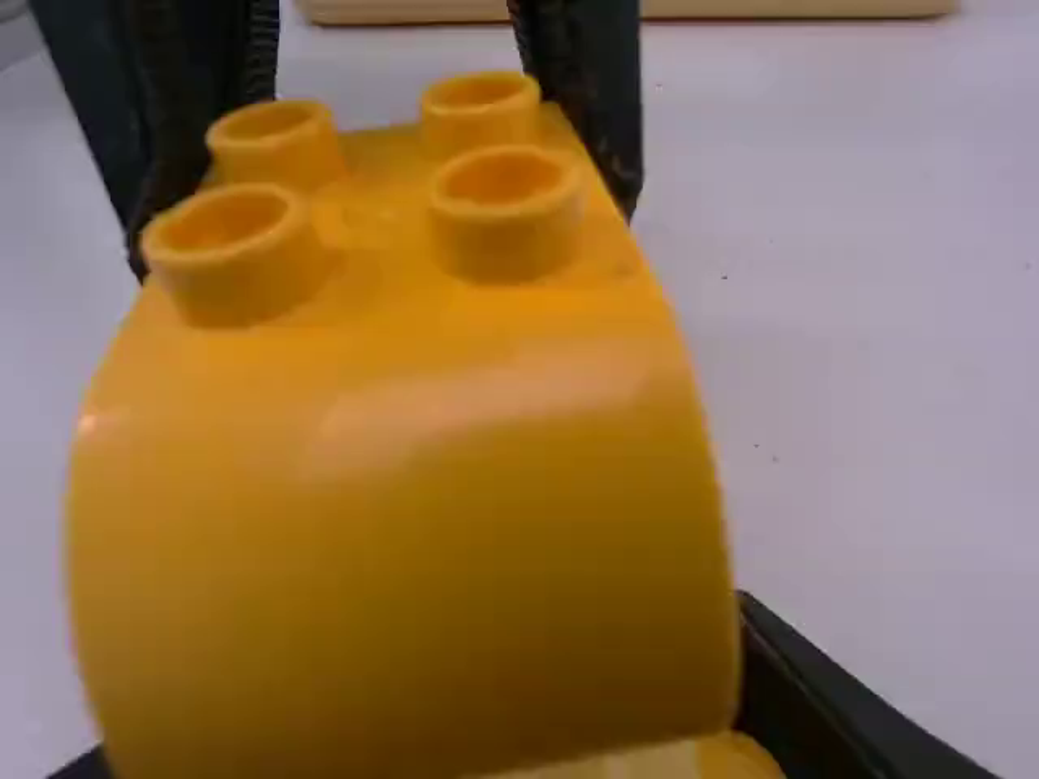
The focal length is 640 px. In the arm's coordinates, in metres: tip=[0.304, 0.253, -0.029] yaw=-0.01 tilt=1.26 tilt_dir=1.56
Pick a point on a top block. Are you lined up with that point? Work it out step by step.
Top block: at (396, 536)
Spot straight below the gripper: (526, 630)
Error right in the image ≈ -0.007 m
Error up in the image ≈ -0.023 m, ignoring height (the point only appears above the landing spot because of the viewpoint)
Image right, in the arm's axes = (cos(yaw), sin(yaw)) = (cos(-0.01), sin(-0.01)) = (1.000, -0.010)
Image up, in the arm's axes = (-sin(yaw), cos(yaw)) = (0.010, 1.000)
Move = error right · image right + error up · image up = -0.007 · (1.000, -0.010) + (-0.023) · (0.010, 1.000) = (-0.007, -0.023) m
Target = tip + move = (0.304, 0.253) + (-0.007, -0.023) = (0.297, 0.230) m
Length of the move = √((-0.007)² + (-0.023)²) = 0.024 m
Lined up (within 0.02 m)? 0.024 ≥ 0.02, so no
